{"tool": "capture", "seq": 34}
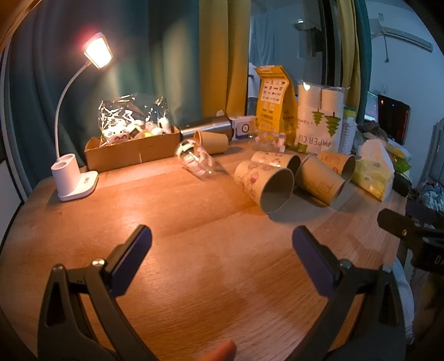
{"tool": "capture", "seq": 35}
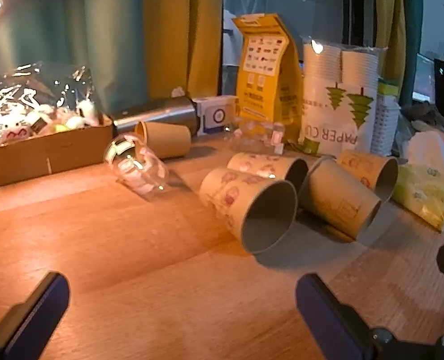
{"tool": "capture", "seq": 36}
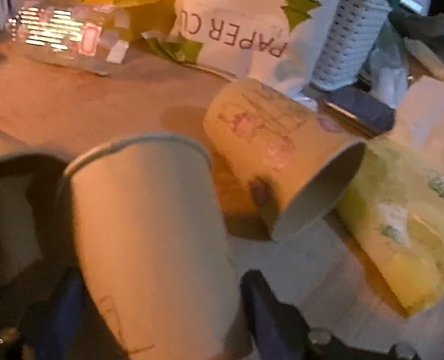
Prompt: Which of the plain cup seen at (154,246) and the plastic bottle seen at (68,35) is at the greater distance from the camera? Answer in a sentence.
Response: Of the plain cup seen at (154,246) and the plastic bottle seen at (68,35), the one sitting further away is the plastic bottle.

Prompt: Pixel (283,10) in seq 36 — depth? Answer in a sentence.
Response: The camera sees pixel (283,10) in seq 36 at a depth of 21.9 centimetres.

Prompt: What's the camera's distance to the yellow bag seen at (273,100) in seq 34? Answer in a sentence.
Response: Seen from the camera, the yellow bag seen at (273,100) in seq 34 lies at a depth of 48.4 centimetres.

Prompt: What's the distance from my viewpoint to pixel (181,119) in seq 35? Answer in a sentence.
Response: The z-distance from the camera to pixel (181,119) in seq 35 is 49.6 centimetres.

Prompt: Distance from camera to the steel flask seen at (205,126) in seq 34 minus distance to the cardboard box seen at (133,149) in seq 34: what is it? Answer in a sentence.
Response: Measured from the camera, the steel flask seen at (205,126) in seq 34 sits behind the cardboard box seen at (133,149) in seq 34 by 8.4 centimetres.

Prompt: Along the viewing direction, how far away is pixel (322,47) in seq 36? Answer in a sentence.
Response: The range from the camera to pixel (322,47) in seq 36 is 25.6 centimetres.

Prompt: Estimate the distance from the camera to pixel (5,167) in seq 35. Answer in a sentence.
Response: From the lens, pixel (5,167) in seq 35 is about 33.4 centimetres away.

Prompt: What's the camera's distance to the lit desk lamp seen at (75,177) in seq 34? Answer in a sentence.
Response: The distance from the camera to the lit desk lamp seen at (75,177) in seq 34 is 29.0 centimetres.

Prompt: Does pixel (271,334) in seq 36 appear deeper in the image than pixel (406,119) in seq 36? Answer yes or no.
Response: No.

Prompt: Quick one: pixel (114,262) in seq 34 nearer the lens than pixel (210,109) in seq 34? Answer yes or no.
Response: Yes.

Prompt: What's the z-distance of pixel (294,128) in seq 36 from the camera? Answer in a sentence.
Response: The z-distance from the camera to pixel (294,128) in seq 36 is 15.3 centimetres.

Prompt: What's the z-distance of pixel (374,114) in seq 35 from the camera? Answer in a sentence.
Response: The distance between the lens and pixel (374,114) in seq 35 is 44.8 centimetres.

